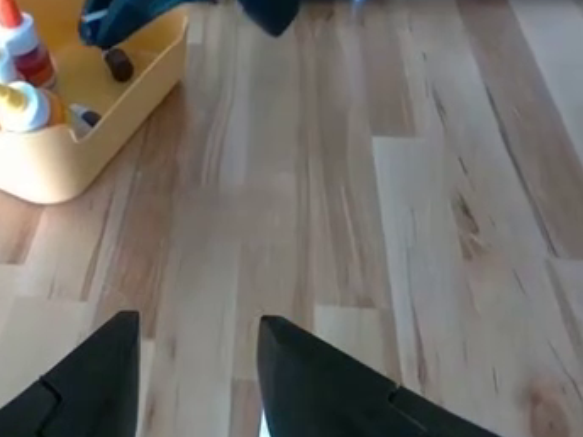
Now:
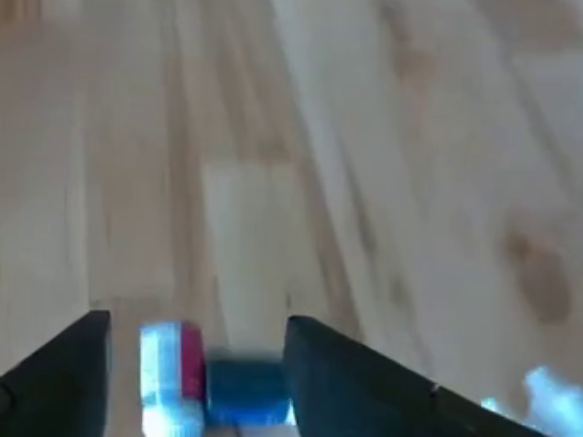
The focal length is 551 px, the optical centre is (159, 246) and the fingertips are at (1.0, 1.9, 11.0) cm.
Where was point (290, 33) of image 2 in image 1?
[388, 215]
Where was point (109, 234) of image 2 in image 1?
[248, 340]
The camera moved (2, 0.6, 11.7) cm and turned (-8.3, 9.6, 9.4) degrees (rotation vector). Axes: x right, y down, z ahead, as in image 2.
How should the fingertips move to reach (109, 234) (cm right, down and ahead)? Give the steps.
Match in image 1: (248, 340)
Lens distortion: small
With the camera's turn undone = (248, 340) rotated by (8.3, -9.6, -9.4) degrees = (162, 251)
Disparity in x = 162 - 109 = 53 px
Pixels from centre = 162 - 159 = 3 px
Depth = (focal length * move right - pixels from centre * move ahead) / disparity = (551 * 2 - 3 * 11.7) / 53 = (1102 - 35.1) / 53 = 1066.9 / 53 = 20.1 cm
Right of the camera = (x - centre x) * depth / focal length = (109 - 159) * 20.1 / 551 = -1.8 cm
Down from the camera = (y - centre y) * depth / focal length = (234 - 246) * 20.1 / 551 = -0.4 cm
From the fingertips = (right, down, depth) - fingertips = (-1.8, -0.4, 20.1) - (1.0, 1.9, 11.0) = (-2.8, -2.3, 9.1) cm
Between the fingers? no
